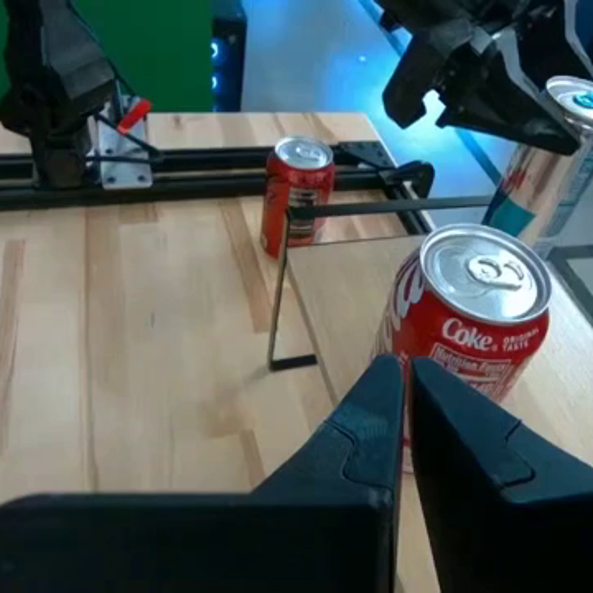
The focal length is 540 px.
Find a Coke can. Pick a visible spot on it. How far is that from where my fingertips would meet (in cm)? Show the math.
Where the fingertips would meet: pixel (415, 382), depth ≈ 10.9 cm
Coke can: pixel (475, 322), depth ≈ 19.6 cm
Ahead = object depth - fingertip depth = 19.6 - 10.9 = 8.7 cm
Right of the fingertips ≈ 3.0 cm
Down from the fingertips ≈ -0.7 cm
Straight-line distance = √(ahead² + right² + down²) = √(8.7² + 3.0² + (-0.7)²) = 9.2 cm
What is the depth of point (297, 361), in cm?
49.1
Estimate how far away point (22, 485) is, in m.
0.38
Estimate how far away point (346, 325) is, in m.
0.33
